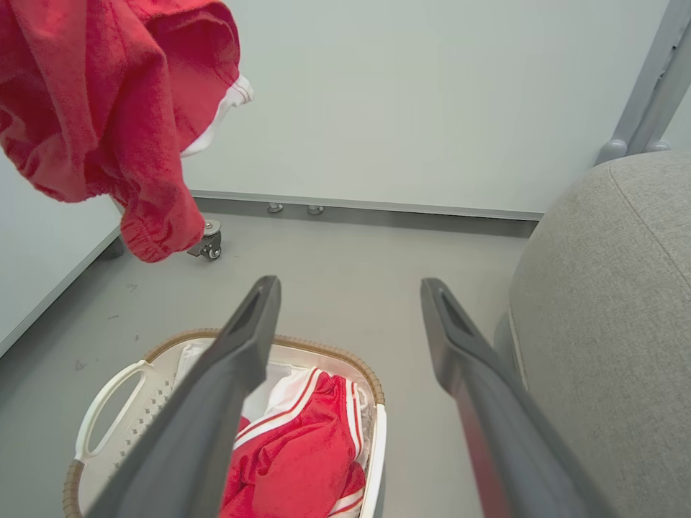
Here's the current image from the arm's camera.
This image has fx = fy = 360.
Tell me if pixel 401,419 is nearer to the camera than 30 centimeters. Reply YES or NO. NO
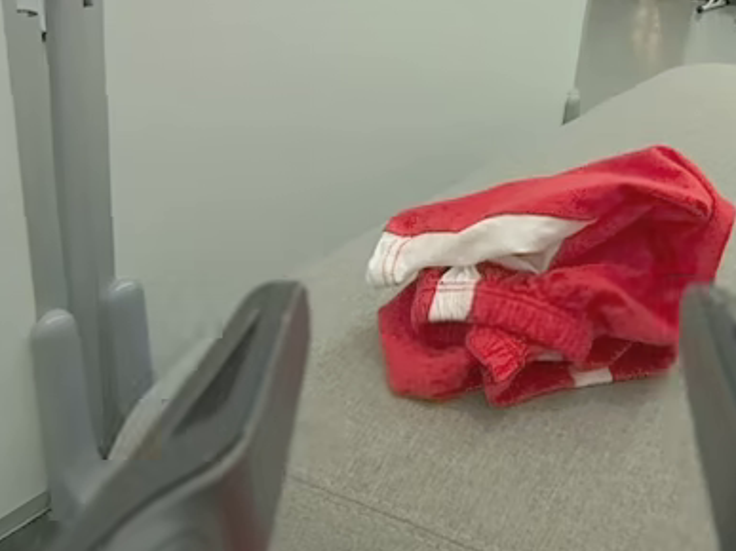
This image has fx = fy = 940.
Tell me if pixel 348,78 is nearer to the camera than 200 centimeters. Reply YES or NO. YES
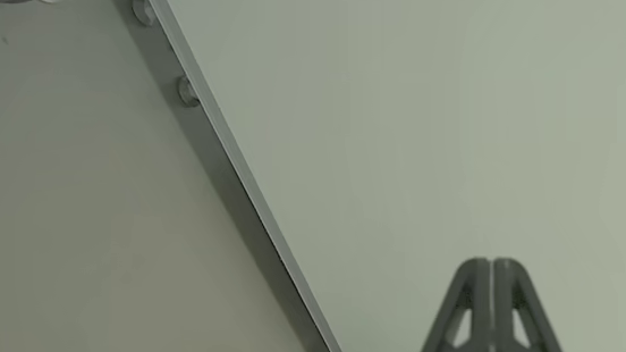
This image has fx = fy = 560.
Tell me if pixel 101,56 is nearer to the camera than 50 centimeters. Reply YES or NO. NO
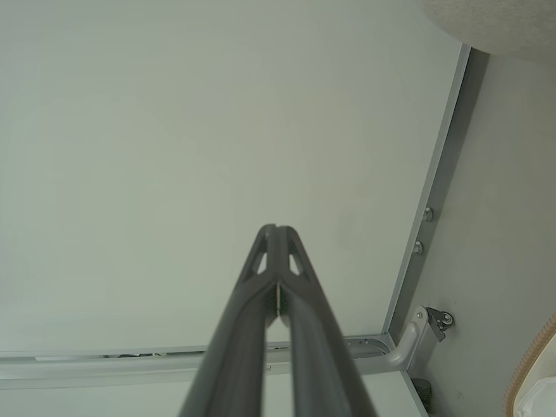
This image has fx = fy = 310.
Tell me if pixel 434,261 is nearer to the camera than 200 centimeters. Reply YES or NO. YES
